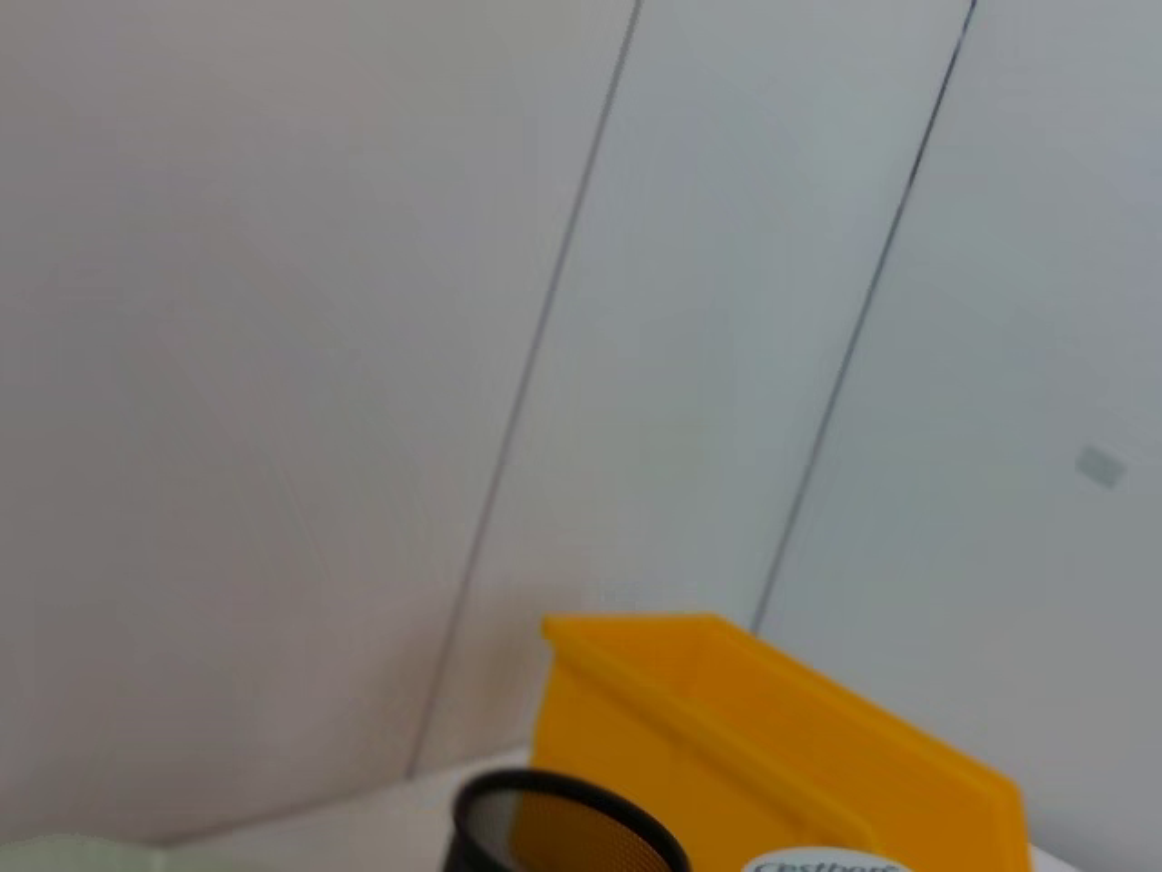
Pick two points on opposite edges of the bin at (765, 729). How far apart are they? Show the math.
Real span ≈ 19.2 cm
Opposite edges: (534, 743), (945, 743)
Span in pixels = 945 − 534 = 411 px
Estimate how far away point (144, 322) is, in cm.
38.5
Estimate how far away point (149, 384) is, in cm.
39.5
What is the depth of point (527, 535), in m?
0.606
